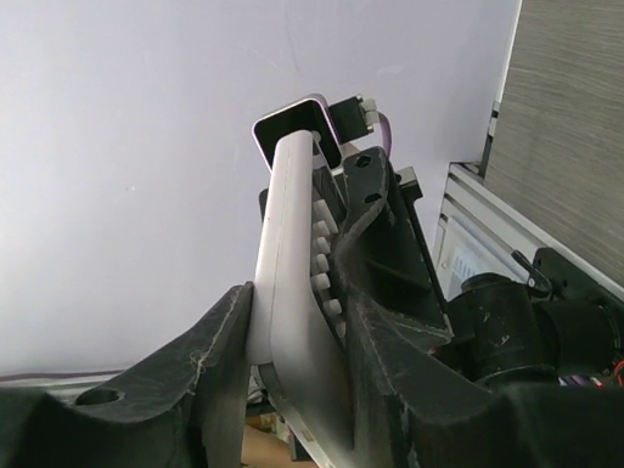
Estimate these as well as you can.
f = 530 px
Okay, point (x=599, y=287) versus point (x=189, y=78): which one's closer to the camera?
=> Point (x=599, y=287).
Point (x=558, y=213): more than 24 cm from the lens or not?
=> Yes.
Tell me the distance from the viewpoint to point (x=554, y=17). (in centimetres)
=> 48.9 cm.
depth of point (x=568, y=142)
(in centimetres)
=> 47.8 cm.
